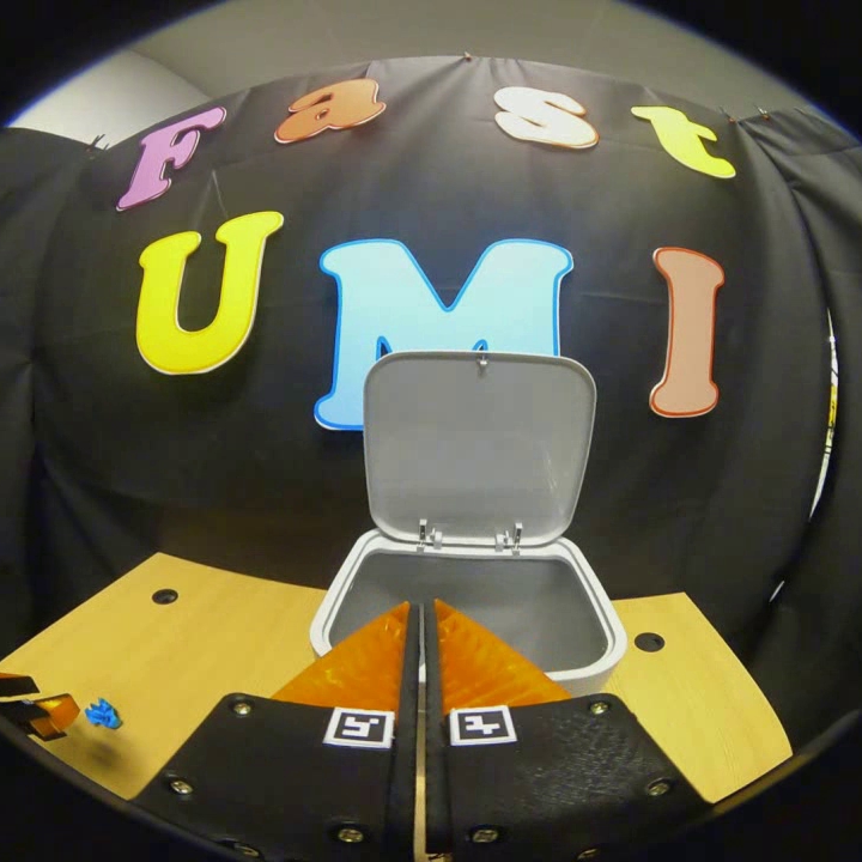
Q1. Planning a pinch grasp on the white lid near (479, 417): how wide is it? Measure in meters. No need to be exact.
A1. 0.19 m.

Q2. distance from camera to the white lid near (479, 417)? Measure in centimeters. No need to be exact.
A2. 30 cm.

